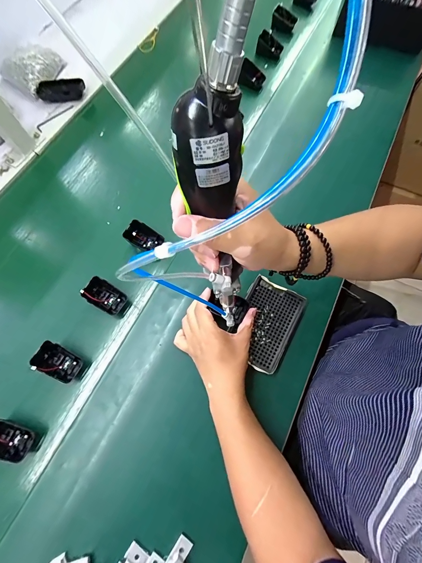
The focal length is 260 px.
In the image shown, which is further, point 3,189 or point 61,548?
point 3,189

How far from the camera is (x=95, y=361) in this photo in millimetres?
438

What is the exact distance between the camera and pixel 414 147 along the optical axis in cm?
79.3

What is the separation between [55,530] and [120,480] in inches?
3.94

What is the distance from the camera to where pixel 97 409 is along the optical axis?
0.399 m

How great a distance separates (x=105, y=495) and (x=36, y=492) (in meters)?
0.098

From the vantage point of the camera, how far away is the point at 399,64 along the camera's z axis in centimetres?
74.2

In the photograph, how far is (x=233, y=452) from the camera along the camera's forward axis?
33.9cm

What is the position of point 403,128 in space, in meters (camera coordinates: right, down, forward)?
(0.565, -0.448, 0.765)

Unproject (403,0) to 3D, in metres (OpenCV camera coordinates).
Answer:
(0.504, -0.736, 0.683)

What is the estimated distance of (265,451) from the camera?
0.338m

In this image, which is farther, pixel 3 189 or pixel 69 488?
pixel 3 189

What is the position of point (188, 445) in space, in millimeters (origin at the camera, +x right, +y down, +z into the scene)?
(-34, 245, 389)

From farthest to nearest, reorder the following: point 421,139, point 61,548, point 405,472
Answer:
point 421,139
point 61,548
point 405,472

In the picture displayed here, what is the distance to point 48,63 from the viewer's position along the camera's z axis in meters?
0.636

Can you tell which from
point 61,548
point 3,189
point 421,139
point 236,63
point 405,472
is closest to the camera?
point 236,63

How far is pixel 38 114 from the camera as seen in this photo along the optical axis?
62.8 centimetres

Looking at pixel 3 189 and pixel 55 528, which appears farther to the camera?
pixel 3 189

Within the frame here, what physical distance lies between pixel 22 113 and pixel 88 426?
72.0 cm

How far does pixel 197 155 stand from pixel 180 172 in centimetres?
2.3

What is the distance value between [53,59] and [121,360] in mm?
759

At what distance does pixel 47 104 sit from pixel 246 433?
0.814 m

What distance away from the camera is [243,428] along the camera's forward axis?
340 millimetres
